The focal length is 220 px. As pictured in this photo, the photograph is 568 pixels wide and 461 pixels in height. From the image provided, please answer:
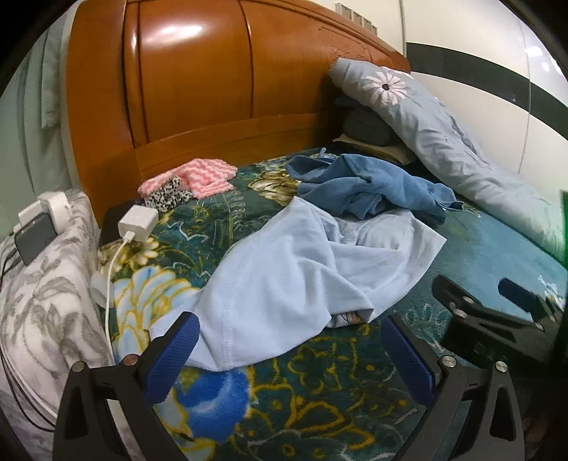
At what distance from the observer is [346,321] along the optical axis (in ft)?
0.55

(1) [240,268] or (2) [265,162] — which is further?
(2) [265,162]

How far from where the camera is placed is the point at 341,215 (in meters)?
0.28

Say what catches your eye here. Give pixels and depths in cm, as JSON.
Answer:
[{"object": "wooden headboard", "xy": [199, 92], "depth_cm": 35.1}, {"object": "darker blue garment", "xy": [369, 184], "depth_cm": 22.7}, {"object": "white charger", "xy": [137, 222], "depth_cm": 25.2}, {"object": "light blue garment", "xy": [284, 277], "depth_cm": 17.0}, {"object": "dark green flowered blanket", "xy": [320, 401], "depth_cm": 12.7}, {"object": "pink zigzag cloth", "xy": [199, 177], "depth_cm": 37.5}]

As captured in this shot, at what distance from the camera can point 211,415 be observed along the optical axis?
0.370 feet

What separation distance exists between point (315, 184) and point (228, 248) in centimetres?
15.0

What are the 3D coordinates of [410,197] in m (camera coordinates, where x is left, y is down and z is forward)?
(-0.164, -0.068, 0.251)

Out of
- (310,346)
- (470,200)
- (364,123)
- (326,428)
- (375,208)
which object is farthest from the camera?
(364,123)

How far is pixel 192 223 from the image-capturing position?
0.30 meters

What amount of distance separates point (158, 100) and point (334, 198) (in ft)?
1.29

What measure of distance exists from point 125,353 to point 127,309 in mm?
52

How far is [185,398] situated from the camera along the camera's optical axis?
0.395 feet

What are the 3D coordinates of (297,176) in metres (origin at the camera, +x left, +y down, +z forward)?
(-0.017, -0.122, 0.353)

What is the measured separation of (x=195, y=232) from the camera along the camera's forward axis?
0.28 meters

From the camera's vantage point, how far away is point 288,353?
159 millimetres

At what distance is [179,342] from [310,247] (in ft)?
0.44

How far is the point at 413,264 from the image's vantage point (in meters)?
0.20

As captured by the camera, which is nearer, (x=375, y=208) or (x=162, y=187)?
(x=375, y=208)
